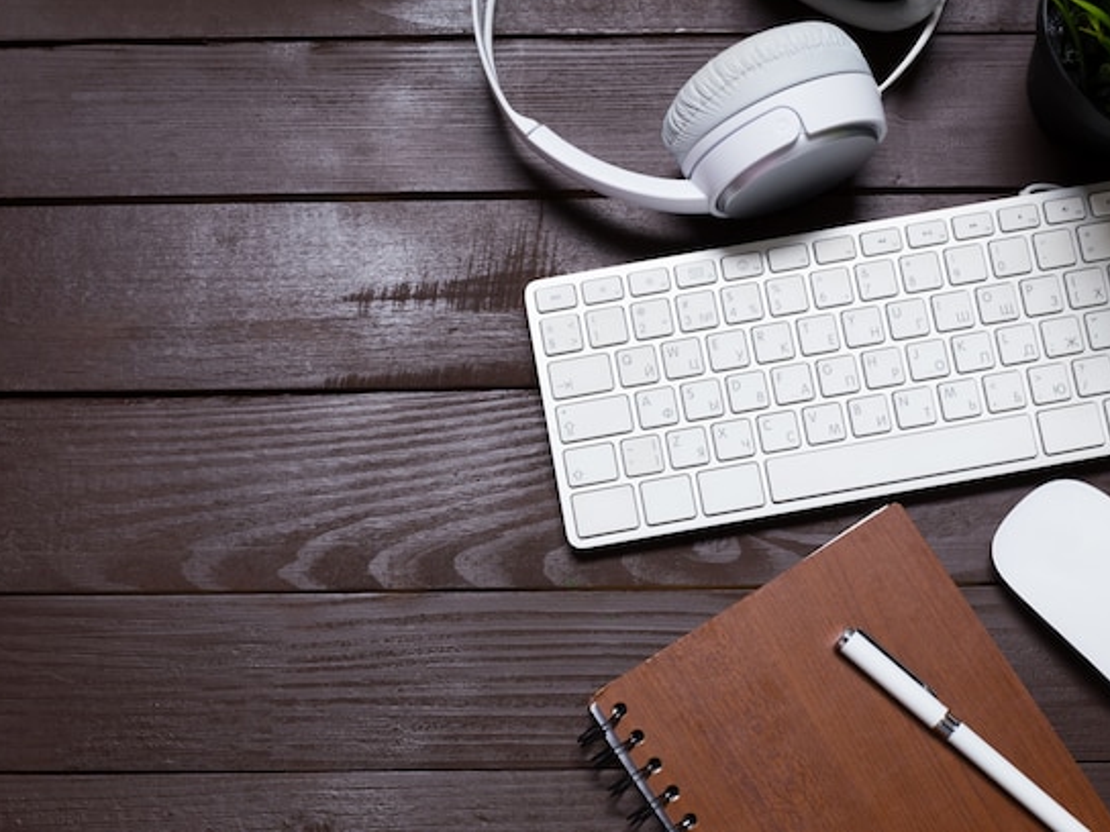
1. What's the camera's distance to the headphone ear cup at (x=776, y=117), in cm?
75.6cm
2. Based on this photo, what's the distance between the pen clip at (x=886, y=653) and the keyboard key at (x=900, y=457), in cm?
7.8cm
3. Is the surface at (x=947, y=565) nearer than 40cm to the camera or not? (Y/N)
N
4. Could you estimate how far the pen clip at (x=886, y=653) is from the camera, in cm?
77.8cm
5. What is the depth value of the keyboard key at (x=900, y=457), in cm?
78.3cm
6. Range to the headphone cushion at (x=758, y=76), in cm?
75.7cm
